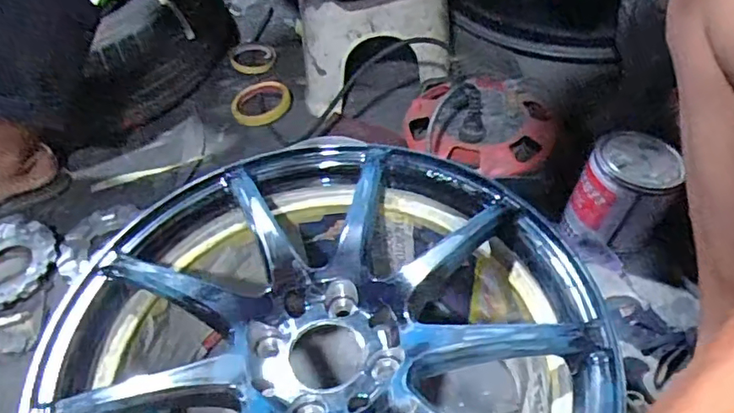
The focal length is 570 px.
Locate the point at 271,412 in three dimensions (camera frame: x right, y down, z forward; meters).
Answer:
(-0.069, 0.149, 0.408)

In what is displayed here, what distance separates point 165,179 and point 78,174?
0.12 meters

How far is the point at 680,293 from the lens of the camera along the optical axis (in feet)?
2.25

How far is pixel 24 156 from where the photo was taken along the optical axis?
2.483 ft

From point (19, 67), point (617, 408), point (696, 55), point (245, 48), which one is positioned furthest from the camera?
point (245, 48)

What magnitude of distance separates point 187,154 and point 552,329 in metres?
0.62

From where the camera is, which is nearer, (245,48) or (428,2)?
(428,2)

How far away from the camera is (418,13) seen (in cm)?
78.6

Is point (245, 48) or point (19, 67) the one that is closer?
point (19, 67)

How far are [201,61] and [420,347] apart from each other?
0.62 m

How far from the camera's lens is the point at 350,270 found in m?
0.48

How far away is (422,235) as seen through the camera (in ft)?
1.95

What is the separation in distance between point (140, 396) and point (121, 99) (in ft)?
1.70

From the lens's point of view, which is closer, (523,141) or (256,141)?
(523,141)

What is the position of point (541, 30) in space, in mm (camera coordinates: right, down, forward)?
(300, -303, 973)

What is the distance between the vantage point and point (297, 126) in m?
0.88

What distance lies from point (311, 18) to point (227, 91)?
0.669ft

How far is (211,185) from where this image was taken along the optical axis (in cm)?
54.6

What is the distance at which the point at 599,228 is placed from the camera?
684mm

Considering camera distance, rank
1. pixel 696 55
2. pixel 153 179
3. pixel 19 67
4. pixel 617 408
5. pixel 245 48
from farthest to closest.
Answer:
pixel 245 48 → pixel 153 179 → pixel 19 67 → pixel 696 55 → pixel 617 408

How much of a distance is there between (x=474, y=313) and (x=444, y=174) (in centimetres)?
15.6

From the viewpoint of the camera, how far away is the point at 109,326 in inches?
18.75

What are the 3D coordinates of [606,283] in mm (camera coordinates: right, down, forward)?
(271, 87, 640)
